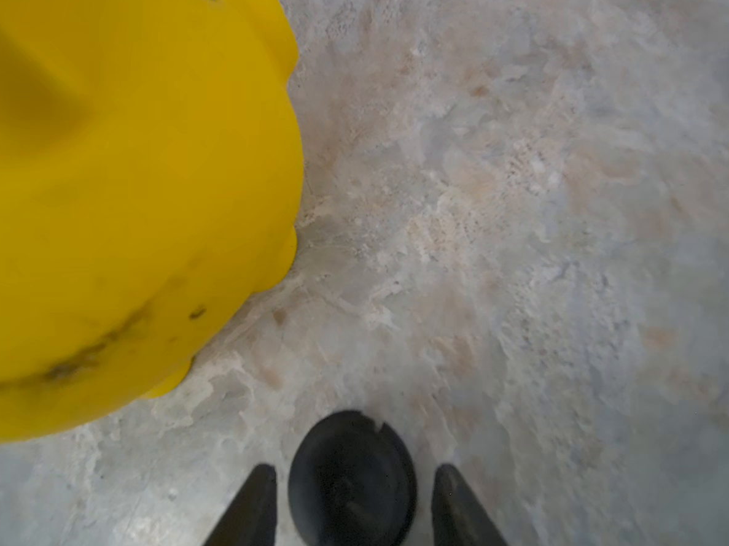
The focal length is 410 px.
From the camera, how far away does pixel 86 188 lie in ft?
0.19

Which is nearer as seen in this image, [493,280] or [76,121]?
[76,121]

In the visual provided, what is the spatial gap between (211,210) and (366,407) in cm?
7.3

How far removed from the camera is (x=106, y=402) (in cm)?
8.6

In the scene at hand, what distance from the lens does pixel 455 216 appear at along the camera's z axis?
0.13m

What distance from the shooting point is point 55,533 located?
5.28 inches

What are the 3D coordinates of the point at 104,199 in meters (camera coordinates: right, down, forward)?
(-0.039, -0.010, 0.061)

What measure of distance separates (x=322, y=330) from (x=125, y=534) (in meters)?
0.08

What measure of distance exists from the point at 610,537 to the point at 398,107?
0.13m

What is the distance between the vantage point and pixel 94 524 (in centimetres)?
13.2

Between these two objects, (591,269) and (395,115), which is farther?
(395,115)

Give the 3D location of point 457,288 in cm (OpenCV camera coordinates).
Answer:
(2.7, 0.4, 12.4)

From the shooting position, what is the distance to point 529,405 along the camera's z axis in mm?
114

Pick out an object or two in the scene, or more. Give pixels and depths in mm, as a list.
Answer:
- black plug (351,491): 112 mm

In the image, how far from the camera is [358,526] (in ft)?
0.36

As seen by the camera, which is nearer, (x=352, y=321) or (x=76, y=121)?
(x=76, y=121)

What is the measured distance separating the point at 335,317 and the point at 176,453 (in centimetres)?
6.4

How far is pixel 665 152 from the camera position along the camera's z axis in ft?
0.39
